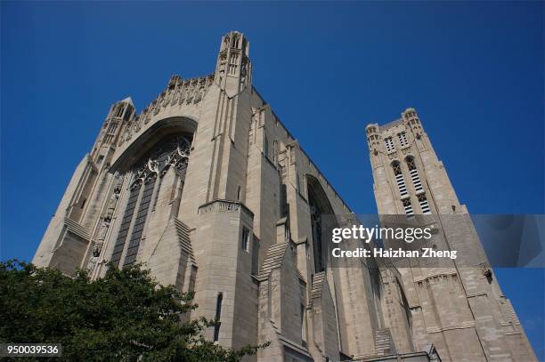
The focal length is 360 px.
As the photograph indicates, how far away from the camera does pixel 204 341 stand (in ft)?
31.6

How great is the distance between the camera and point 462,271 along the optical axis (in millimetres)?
32312

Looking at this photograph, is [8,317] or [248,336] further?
[248,336]

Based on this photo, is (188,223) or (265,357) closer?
(265,357)

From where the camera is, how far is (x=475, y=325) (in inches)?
1160

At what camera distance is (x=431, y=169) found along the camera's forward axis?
4200cm

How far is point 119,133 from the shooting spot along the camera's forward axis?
28.9m

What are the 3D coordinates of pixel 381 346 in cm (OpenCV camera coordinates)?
(595, 904, 1977)

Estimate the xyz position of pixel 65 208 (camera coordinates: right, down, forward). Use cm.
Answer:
(-1320, 176, 2309)

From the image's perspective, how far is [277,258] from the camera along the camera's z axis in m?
15.2

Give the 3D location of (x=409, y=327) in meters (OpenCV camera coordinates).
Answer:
(11.35, 12.20, 30.06)

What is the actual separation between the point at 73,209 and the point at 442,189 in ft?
115

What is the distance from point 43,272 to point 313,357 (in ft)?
35.3

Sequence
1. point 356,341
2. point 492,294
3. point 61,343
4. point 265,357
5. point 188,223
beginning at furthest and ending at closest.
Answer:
point 492,294 → point 356,341 → point 188,223 → point 265,357 → point 61,343

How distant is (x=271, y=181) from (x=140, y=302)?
31.9 ft

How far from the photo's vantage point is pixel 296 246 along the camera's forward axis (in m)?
18.4

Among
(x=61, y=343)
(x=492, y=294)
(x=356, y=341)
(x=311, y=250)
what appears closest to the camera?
(x=61, y=343)

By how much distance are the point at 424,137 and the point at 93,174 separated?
38845mm

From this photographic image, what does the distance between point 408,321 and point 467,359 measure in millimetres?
4965

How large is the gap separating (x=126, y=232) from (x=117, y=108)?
557 inches

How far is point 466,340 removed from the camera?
29.3m

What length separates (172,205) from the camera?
58.5 ft
